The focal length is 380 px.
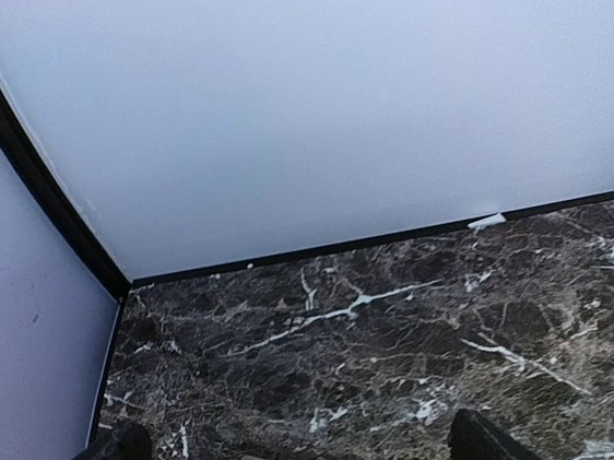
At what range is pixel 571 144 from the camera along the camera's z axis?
0.458 meters

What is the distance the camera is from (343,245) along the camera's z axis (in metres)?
0.553

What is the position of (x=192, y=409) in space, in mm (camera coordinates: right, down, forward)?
(-132, 208, 388)

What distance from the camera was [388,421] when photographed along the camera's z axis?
343 mm

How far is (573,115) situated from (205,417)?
2.044ft

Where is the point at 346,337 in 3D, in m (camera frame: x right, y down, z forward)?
(0.047, 0.125, 0.426)

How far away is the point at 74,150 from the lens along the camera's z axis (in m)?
0.420

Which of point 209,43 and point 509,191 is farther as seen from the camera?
point 509,191

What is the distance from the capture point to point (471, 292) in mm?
433

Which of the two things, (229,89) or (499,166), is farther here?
(499,166)

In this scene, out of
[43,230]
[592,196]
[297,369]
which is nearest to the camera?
[297,369]

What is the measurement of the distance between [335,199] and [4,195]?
0.449 metres

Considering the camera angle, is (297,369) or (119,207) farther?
(119,207)

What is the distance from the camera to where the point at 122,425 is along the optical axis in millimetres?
381

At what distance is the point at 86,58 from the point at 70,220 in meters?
0.245

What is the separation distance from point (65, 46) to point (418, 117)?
0.427m

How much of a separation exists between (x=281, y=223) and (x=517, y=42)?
396mm

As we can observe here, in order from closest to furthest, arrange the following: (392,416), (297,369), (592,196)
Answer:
(392,416), (297,369), (592,196)

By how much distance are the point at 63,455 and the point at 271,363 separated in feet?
1.049

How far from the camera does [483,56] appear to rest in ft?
1.235

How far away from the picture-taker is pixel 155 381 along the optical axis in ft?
1.387

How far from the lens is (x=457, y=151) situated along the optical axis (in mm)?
465

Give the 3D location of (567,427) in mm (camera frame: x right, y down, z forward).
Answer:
(272, 199, 284)
